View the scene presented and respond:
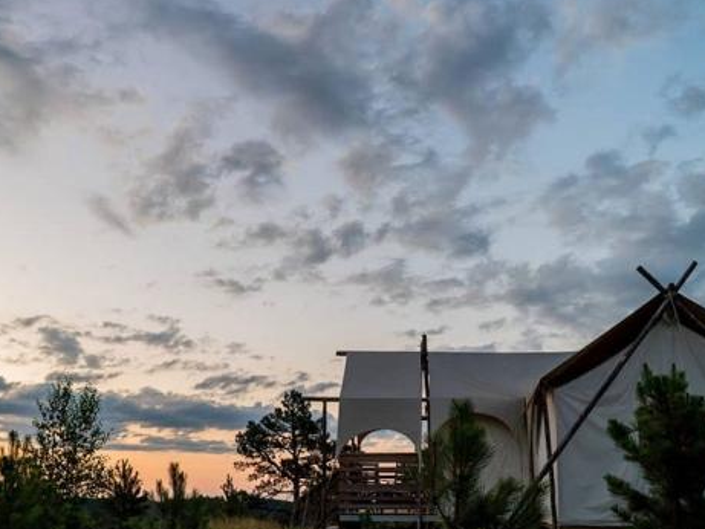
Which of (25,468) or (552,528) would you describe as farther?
(552,528)

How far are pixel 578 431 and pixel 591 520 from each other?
1803 mm

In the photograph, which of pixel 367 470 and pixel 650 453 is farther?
pixel 367 470

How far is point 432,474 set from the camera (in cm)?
665

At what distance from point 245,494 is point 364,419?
994cm

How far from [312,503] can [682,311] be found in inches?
482

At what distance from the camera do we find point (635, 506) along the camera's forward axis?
11217mm

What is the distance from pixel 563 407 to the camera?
61.4 ft

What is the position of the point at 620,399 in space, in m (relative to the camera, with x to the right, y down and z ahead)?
(5.59, 2.86, 18.17)

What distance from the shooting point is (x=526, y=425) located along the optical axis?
2140cm

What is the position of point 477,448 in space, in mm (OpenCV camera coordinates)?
(969, 1440, 6633)

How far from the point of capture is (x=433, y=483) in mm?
6631

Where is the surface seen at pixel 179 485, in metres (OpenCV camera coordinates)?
(-2.00, 2.57, 9.60)

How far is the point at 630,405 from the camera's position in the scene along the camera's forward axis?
59.3 feet

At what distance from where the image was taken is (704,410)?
1113cm

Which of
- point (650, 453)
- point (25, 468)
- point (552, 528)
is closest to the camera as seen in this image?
point (25, 468)

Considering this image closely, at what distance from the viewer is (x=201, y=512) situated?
377 inches

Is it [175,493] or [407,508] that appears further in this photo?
[407,508]

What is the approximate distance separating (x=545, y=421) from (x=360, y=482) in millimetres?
4639

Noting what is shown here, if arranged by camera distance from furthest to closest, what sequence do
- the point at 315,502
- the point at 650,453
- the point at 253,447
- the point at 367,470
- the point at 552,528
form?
the point at 253,447 → the point at 315,502 → the point at 367,470 → the point at 552,528 → the point at 650,453

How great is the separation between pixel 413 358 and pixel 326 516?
515 cm

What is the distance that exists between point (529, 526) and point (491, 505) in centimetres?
33

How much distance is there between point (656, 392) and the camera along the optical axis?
11262 mm
